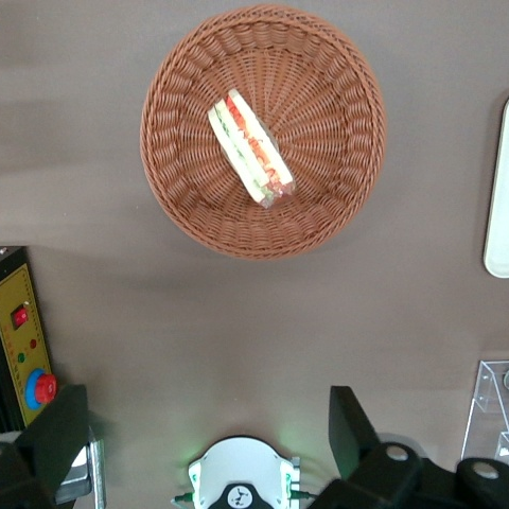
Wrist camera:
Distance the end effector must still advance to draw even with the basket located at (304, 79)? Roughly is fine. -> 38 centimeters
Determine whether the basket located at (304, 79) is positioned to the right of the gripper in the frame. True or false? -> True
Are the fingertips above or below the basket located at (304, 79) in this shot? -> Below
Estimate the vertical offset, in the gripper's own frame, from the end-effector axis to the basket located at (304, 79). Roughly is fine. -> 22 centimeters up
